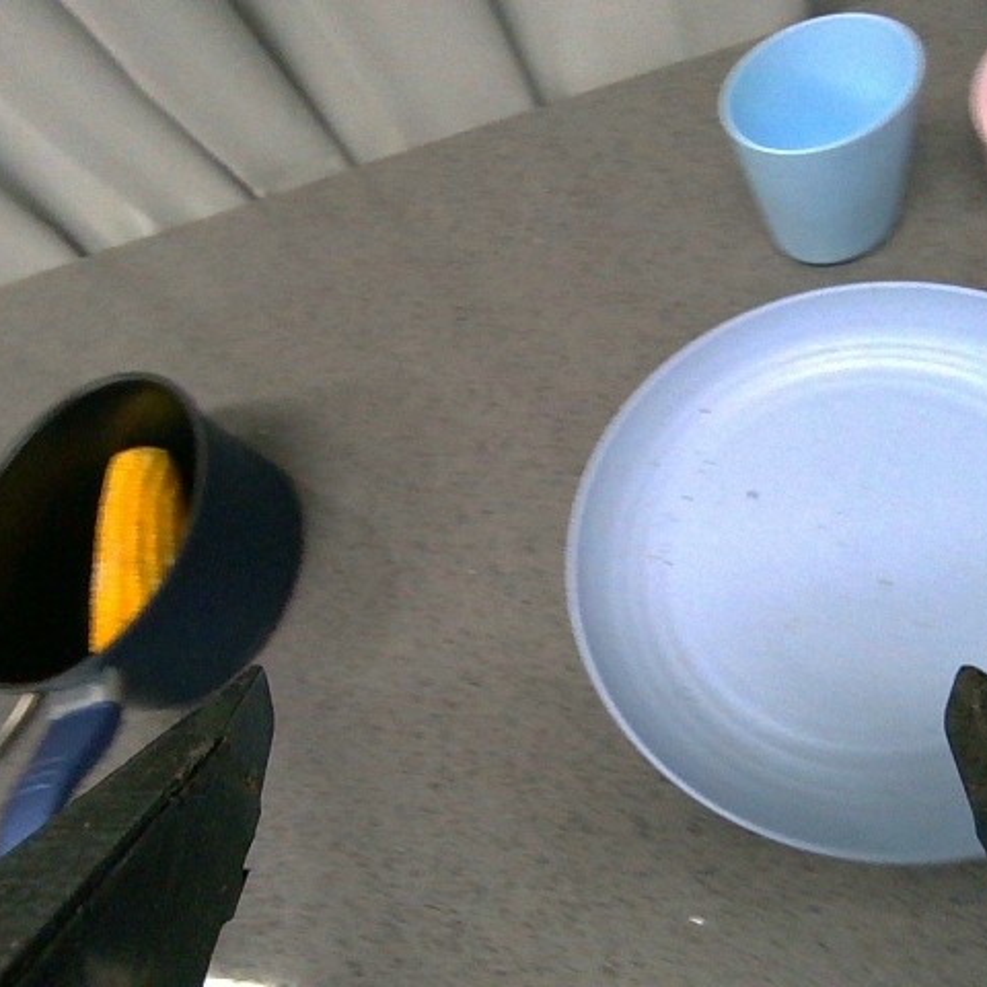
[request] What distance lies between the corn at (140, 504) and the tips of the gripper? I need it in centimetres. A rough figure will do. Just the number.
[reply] 42
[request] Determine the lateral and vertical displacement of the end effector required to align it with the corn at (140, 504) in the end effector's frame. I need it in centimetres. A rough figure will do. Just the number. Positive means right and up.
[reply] -22, -16
